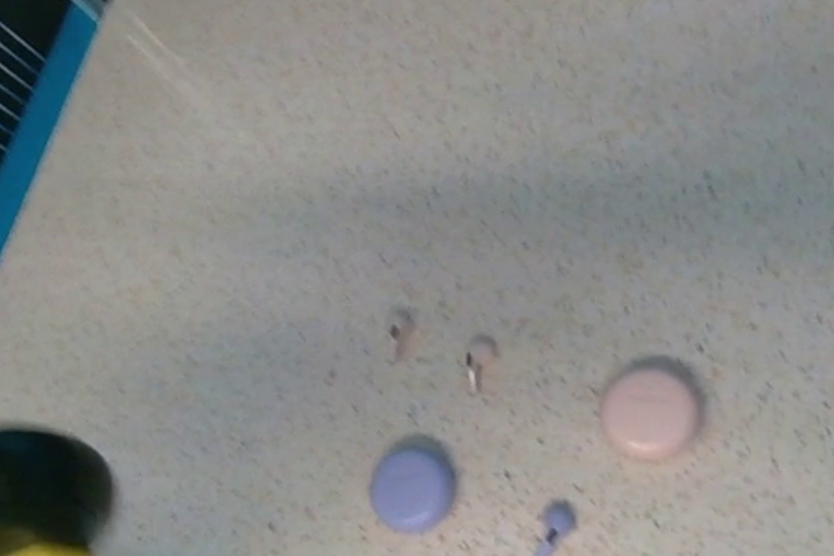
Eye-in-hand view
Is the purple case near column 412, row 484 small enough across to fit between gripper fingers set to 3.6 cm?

No.

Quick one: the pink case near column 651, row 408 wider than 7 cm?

No.

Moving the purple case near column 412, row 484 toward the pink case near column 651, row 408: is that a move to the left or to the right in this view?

Right.

